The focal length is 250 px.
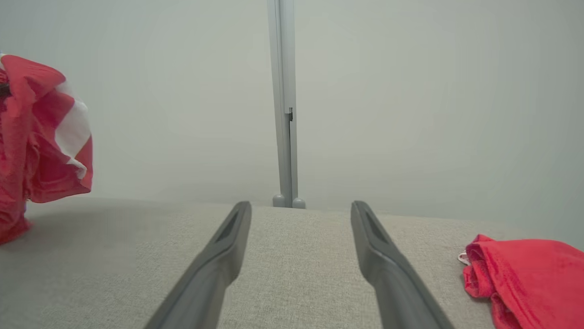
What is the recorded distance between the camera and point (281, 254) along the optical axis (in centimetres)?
29.4

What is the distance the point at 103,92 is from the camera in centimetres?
77.3

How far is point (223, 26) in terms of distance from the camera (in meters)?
0.65

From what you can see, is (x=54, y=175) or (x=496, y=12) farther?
(x=496, y=12)

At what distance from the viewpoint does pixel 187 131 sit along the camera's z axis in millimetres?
764

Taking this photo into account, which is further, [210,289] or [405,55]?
[405,55]

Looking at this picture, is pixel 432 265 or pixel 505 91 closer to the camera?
pixel 432 265

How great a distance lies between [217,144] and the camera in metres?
0.76

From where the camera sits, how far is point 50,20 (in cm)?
72.7

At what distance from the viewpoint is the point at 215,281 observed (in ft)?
0.22

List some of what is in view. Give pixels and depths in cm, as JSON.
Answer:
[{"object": "red garment", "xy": [540, 275], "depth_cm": 21.2}]

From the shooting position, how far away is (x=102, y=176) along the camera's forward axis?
88.7 cm

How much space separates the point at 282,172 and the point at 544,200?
707mm

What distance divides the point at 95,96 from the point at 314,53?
69.4cm

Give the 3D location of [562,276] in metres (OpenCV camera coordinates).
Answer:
(0.258, 0.106, 0.211)

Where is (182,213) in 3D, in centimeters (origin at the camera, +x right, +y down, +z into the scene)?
(-19.0, 8.5, 42.0)

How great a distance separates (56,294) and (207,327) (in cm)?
30.6

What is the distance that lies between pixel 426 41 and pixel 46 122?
713 millimetres
